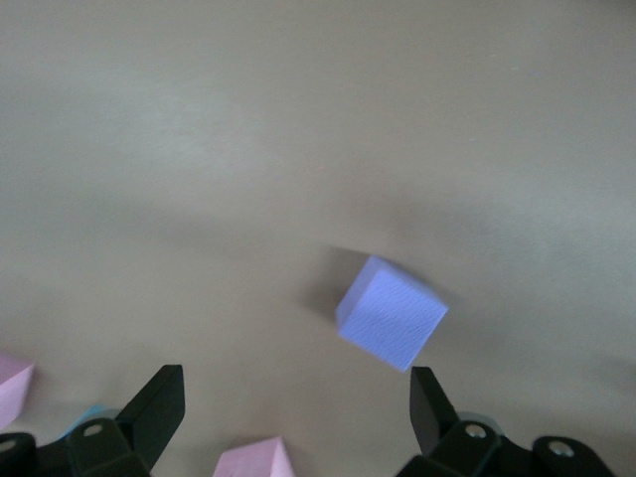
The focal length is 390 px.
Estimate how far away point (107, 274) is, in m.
0.353
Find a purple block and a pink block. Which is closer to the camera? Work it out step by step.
Purple block: pixel (390, 312), depth ≈ 28.9 cm
Pink block: pixel (261, 459), depth ≈ 34.8 cm
Comparison: 28.9 < 34.8
Closer to the camera: purple block
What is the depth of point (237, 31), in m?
0.316
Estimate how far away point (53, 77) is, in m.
0.326
